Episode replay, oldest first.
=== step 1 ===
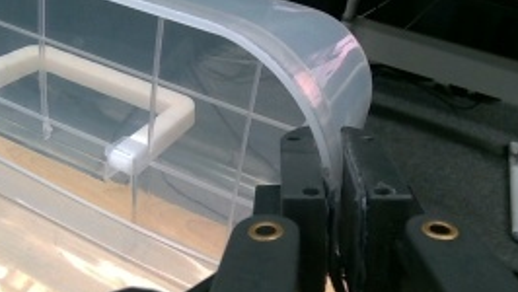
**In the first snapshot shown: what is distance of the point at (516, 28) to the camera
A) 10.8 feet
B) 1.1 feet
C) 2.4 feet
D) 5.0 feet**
D)

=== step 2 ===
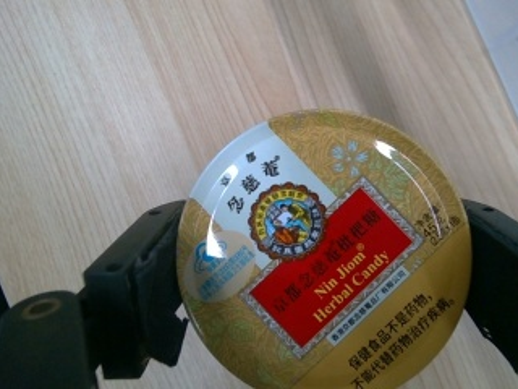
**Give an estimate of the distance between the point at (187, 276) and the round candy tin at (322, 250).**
0.1 feet

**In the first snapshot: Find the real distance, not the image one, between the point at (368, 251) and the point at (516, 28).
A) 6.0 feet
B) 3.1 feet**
A)

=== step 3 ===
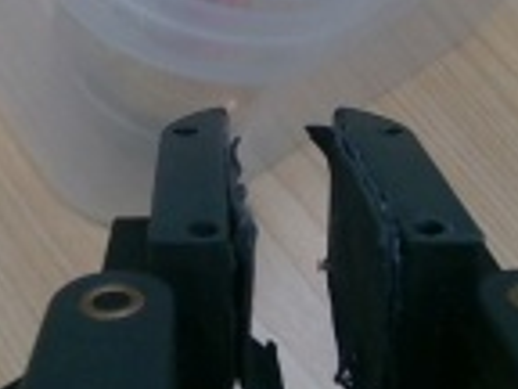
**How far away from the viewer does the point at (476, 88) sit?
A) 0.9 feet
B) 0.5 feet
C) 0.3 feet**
A)

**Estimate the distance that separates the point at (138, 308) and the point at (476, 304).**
0.1 feet

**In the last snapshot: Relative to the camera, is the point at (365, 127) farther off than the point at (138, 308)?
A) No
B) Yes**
B)

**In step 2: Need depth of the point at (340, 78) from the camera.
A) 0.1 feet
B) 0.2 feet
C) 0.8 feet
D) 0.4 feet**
D)

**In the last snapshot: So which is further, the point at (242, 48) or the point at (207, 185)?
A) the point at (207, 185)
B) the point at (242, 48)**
B)

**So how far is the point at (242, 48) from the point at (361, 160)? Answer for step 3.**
0.1 feet

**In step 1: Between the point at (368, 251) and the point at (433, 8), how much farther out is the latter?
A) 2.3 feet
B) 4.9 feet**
B)

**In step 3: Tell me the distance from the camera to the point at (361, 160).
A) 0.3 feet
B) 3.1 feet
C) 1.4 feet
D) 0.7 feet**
A)

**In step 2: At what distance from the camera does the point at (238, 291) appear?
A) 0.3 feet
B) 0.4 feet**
A)

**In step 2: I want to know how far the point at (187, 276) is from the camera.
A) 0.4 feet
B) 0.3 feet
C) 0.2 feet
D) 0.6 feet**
B)

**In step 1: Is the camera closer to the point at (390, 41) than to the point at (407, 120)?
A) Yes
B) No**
A)

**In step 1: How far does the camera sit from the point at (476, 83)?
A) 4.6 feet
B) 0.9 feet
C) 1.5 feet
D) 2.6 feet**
A)

